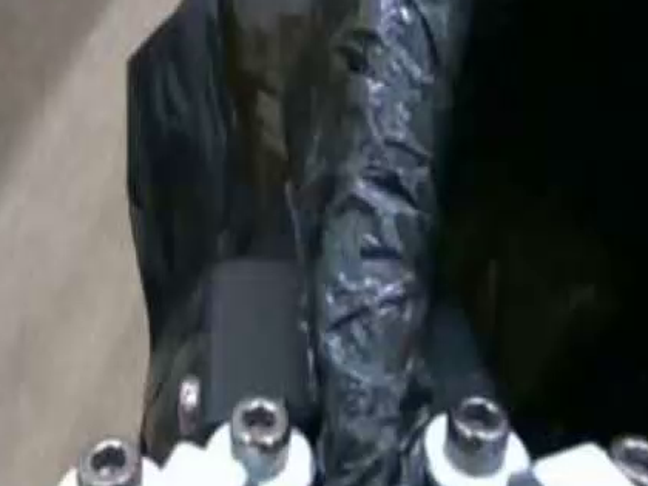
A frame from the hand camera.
Who is nearer to the camera, pixel (309, 20) or pixel (130, 340)?
=> pixel (309, 20)
Which is the more distant of pixel (258, 131) and pixel (53, 341)?
=> pixel (53, 341)
Distance, pixel (130, 340) to pixel (53, 341) (inches)? Just the number.
=> 2.2
farther from camera: pixel (306, 153) than pixel (59, 36)?
=> No
What's the length of the vector from pixel (258, 131) to pixel (309, 20) (inches)? Just the number.
=> 0.7
What's the camera depth reading for pixel (195, 130) (inches)? Just the number.
=> 6.1
